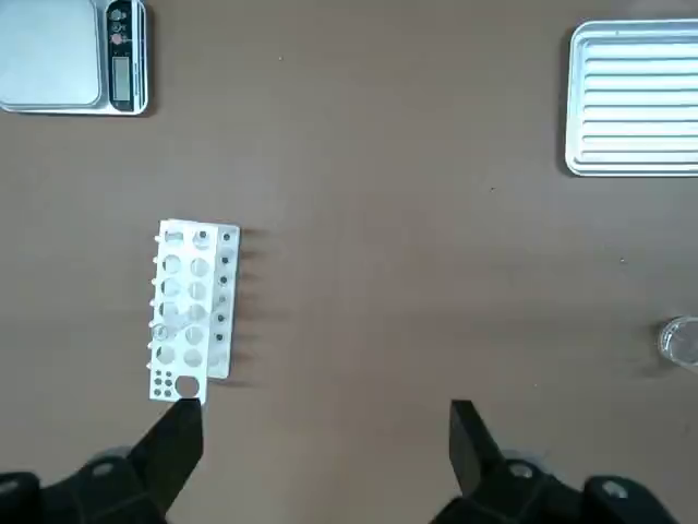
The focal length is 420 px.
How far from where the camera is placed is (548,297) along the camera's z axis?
593mm

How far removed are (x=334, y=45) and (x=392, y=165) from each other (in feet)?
0.580

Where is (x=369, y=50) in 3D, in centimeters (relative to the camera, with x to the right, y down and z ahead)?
(2.4, -29.0, 56.3)

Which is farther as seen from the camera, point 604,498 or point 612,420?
point 612,420

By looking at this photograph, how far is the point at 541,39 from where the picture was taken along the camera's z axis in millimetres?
555

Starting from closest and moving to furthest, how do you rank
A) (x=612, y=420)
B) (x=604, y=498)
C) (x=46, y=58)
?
(x=604, y=498) → (x=46, y=58) → (x=612, y=420)

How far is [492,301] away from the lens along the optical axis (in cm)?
59.5

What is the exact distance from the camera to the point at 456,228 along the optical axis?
58.6 centimetres

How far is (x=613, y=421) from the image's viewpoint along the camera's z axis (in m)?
0.610

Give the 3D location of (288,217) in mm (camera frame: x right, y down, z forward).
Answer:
(-87, -70, 589)

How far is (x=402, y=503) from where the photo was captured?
63.2cm

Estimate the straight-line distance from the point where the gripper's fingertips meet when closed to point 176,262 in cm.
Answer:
40.6

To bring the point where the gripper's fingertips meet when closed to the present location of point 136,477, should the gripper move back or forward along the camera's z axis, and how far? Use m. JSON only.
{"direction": "back", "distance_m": 0.059}

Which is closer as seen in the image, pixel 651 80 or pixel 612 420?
pixel 651 80

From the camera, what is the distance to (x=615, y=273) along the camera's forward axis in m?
0.587

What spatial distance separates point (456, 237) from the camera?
0.587m

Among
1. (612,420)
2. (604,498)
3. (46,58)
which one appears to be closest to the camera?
(604,498)

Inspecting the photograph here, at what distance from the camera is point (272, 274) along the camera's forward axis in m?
0.599

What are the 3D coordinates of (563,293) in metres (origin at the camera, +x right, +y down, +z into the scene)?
(0.298, 0.035, 0.592)

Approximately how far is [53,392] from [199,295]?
1.066ft

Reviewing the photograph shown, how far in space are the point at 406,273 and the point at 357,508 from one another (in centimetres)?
36.3

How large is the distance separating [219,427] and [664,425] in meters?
0.650

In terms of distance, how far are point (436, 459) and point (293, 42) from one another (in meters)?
0.622

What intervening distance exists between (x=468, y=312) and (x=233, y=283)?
33.3cm

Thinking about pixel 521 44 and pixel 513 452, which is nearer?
pixel 521 44

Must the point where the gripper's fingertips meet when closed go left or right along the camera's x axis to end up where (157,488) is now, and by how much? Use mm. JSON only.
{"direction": "left", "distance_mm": 43}

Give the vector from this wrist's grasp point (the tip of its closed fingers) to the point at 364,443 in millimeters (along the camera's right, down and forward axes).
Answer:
(29, 209, 467)
